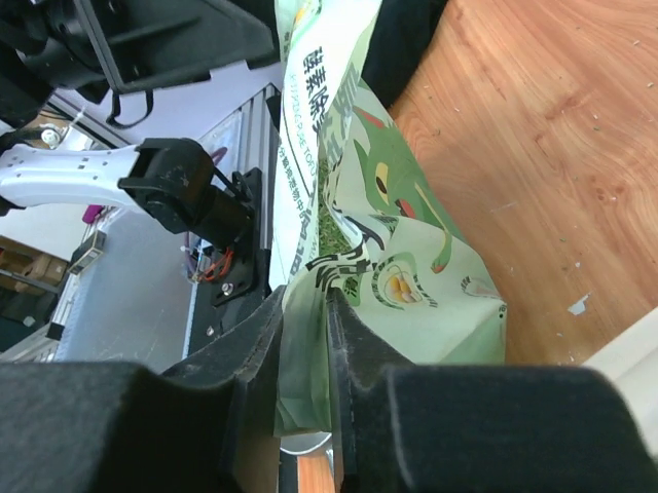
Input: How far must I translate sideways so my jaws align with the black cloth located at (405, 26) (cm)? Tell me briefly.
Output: Looks like 9.6cm to the right.
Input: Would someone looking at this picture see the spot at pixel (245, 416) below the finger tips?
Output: Yes.
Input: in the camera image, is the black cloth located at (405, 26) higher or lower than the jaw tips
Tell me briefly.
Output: The black cloth located at (405, 26) is higher in the camera image.
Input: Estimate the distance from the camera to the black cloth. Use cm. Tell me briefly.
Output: 44.9cm.
